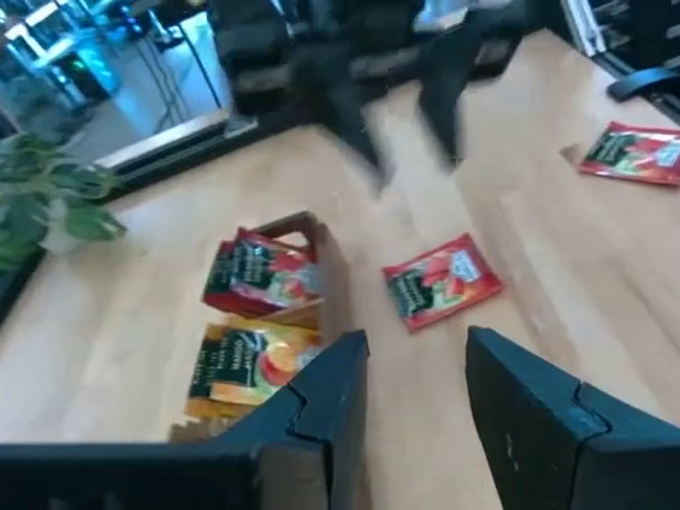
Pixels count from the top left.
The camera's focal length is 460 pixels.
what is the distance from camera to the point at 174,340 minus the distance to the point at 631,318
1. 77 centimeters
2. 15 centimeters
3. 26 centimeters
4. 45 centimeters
2.
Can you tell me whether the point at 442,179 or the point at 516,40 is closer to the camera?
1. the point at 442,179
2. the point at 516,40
2.
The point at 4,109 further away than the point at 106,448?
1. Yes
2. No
1.
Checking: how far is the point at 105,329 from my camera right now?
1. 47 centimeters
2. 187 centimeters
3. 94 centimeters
1.
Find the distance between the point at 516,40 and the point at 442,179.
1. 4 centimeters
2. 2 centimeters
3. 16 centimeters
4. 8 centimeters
3.
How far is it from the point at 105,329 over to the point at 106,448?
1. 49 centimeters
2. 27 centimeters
1.
